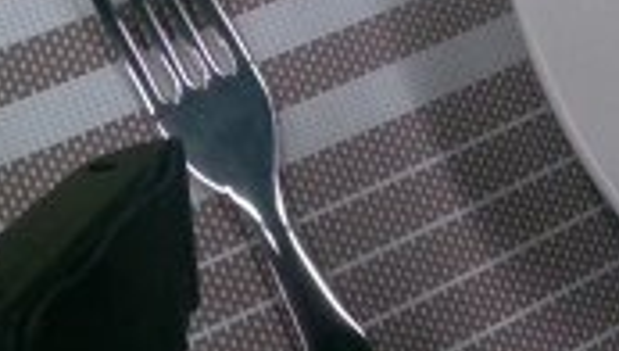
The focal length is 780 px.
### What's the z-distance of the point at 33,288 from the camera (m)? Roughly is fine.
About 0.07 meters.

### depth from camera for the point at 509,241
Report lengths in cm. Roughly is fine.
About 17 centimeters.

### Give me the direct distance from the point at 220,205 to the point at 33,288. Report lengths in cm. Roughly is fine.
About 10 centimeters.

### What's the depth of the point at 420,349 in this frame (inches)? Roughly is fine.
About 7 inches.

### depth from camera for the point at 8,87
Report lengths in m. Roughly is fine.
About 0.17 meters.

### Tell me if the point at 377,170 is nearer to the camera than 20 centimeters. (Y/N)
Y.

